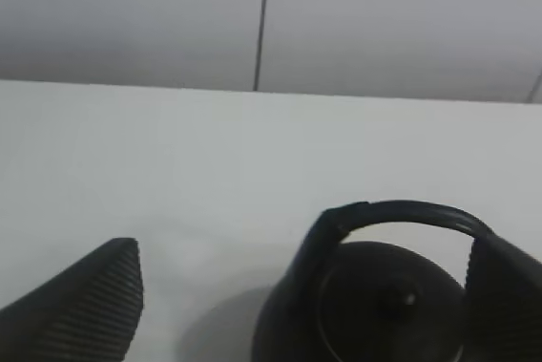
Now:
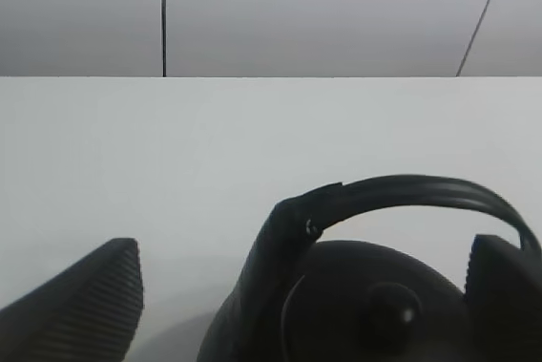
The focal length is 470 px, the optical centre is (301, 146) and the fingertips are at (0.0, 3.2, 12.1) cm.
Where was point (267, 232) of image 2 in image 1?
[313, 230]
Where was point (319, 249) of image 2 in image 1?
[347, 247]
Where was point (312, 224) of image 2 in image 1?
[343, 228]
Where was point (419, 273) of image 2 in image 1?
[423, 268]
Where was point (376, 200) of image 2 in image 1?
[390, 215]
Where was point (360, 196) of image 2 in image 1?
[379, 212]
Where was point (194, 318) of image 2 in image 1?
[256, 288]
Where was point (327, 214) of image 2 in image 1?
[354, 221]
